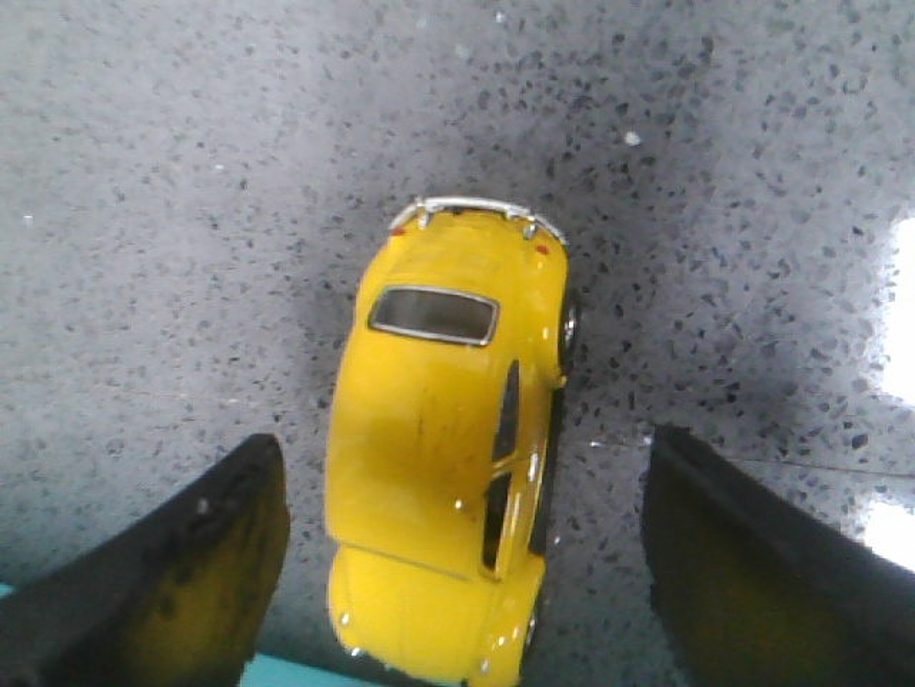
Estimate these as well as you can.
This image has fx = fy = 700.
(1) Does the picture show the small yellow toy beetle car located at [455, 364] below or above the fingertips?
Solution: above
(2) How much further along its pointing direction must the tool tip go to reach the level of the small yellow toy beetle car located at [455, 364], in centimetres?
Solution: 2.3 cm
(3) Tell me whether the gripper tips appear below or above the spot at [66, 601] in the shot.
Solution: above
